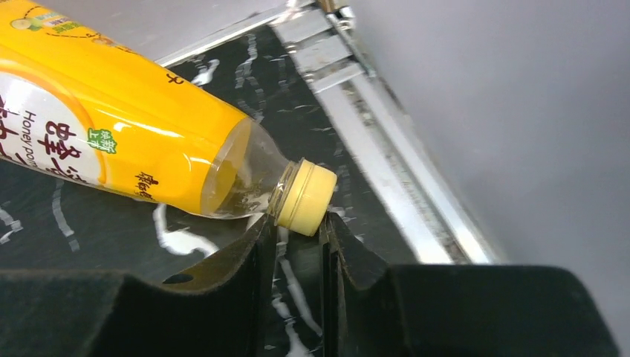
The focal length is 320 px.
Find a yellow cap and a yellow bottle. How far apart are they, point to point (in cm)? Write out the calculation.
Yellow cap: at (309, 195), depth ≈ 12.9 cm
Yellow bottle: at (110, 124), depth ≈ 11.2 cm
Gap in the image plane ≈ 7.4 cm
Depth gap = 12.9 − 11.2 = 1.7 cm
Total distance = √(gap in the image plane² + depth gap²) = √(7.4² + 1.7²) = 7.6 cm
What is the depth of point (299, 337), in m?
0.149
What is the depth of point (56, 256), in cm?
17.1
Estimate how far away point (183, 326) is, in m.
0.048
